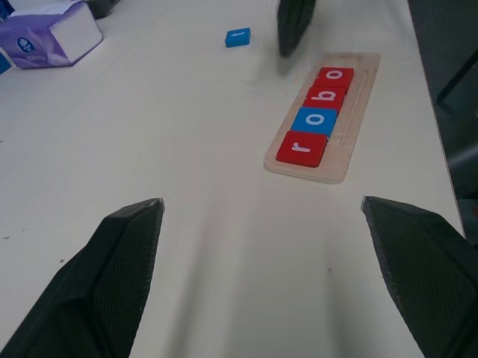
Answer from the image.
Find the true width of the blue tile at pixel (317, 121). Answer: About 1.2in.
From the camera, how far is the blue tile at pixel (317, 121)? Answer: About 8.7in.
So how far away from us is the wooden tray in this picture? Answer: About 7.6in.
